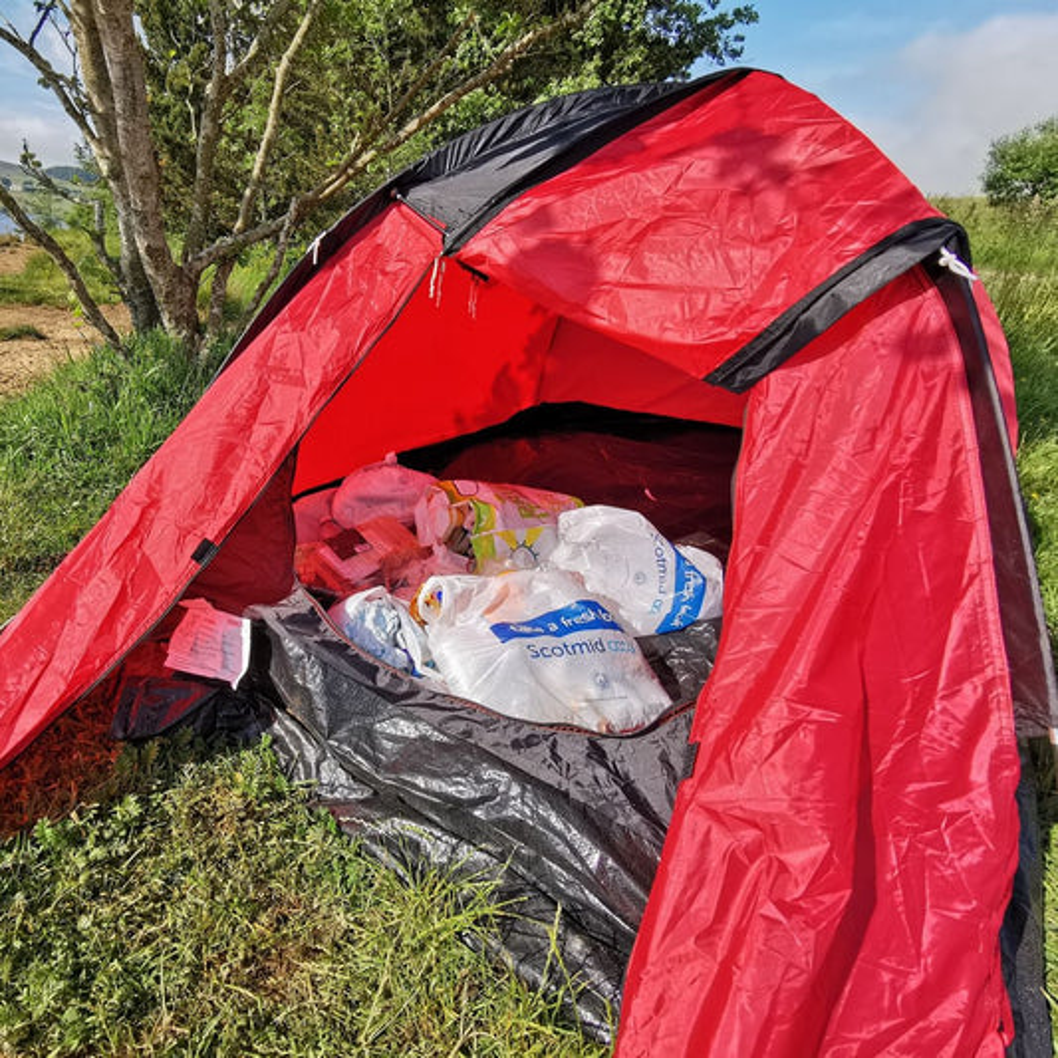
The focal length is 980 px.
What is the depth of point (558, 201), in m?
1.323
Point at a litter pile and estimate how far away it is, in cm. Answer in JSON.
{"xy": [505, 590], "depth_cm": 150.3}
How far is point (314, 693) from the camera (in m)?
1.413
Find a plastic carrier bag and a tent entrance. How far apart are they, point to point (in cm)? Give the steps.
Plastic carrier bag: at (538, 650), depth ≈ 141.4 cm
Tent entrance: at (497, 761), depth ≈ 130.3 cm
Offset across the image ≈ 14.6 cm
Depth offset = 141.4 - 130.3 = 11.1 cm
Total distance = √(offset across the image² + depth offset²) = √(14.6² + 11.1²) = 18.3 cm
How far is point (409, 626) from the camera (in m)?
1.506
